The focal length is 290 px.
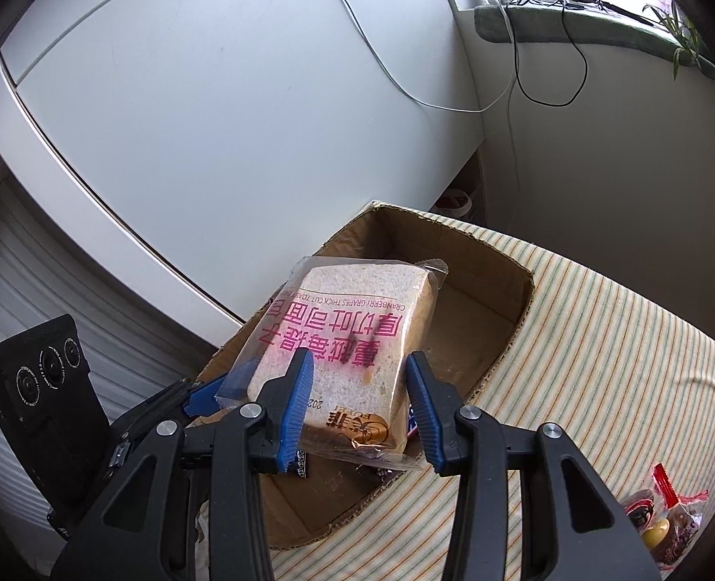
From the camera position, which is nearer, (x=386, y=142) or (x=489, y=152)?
(x=386, y=142)

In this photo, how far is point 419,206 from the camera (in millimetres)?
478

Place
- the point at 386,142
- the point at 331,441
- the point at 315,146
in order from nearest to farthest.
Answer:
1. the point at 331,441
2. the point at 315,146
3. the point at 386,142

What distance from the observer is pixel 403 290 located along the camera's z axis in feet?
0.474

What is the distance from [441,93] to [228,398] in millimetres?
519

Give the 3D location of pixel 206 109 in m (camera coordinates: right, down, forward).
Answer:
(-0.136, -0.163, 0.192)

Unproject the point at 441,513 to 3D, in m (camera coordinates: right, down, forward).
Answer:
(0.059, 0.157, 0.149)

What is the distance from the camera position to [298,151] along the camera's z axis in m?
0.281

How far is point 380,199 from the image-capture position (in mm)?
401

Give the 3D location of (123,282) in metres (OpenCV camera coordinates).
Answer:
(-0.209, -0.006, 0.192)

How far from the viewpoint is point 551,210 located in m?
0.545

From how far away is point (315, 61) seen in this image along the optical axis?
0.779 feet

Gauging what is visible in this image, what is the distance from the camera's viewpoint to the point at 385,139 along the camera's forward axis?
35.9cm

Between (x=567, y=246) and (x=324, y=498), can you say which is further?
(x=567, y=246)

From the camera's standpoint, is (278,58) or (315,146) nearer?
(278,58)

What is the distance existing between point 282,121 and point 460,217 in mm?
492

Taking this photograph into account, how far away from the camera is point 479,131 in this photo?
20.58 inches

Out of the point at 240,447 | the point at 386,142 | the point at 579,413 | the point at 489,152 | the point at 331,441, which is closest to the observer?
the point at 240,447

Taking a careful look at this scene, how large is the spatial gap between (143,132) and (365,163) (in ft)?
0.896

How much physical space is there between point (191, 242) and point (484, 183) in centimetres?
68.5

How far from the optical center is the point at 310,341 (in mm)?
135

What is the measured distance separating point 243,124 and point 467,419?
0.287 m

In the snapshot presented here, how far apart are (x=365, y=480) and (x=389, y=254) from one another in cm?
21.4
